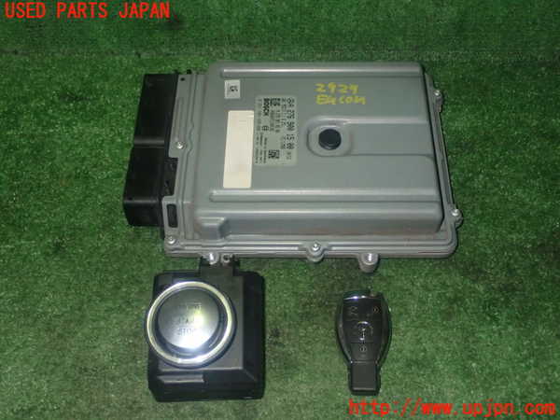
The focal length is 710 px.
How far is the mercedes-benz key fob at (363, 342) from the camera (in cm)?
53.3
